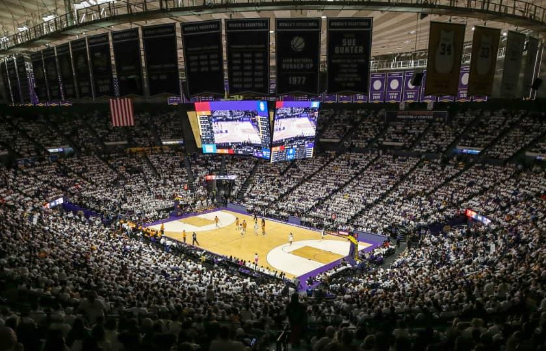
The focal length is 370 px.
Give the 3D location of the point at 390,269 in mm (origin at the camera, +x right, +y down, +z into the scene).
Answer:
(6275, 4995, 19672)

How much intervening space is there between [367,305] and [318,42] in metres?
8.81

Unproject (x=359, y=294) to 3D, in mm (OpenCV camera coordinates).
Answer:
(3385, 4688, 14539)

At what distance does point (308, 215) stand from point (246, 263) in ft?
35.5

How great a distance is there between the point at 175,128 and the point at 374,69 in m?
25.7

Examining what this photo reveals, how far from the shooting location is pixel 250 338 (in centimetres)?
724

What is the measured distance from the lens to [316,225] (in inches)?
1234

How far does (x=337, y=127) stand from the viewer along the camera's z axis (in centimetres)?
4484

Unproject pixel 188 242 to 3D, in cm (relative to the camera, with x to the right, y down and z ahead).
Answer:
(-636, 508, 2794)

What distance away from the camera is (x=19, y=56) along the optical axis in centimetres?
1803

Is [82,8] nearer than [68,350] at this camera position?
No

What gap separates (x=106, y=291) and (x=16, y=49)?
13543mm

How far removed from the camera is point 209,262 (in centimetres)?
2344

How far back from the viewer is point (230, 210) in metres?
37.5

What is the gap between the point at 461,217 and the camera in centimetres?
2684

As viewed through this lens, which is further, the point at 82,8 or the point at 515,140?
the point at 515,140

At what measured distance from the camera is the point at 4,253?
12.1 metres

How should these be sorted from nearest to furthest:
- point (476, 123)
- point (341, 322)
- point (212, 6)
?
point (341, 322)
point (212, 6)
point (476, 123)

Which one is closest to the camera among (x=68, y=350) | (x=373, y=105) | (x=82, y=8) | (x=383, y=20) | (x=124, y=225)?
(x=68, y=350)

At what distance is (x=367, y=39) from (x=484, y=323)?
868 centimetres

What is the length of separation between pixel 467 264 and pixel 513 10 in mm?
10671

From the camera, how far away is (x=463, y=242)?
21109mm

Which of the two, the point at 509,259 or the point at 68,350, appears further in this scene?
the point at 509,259
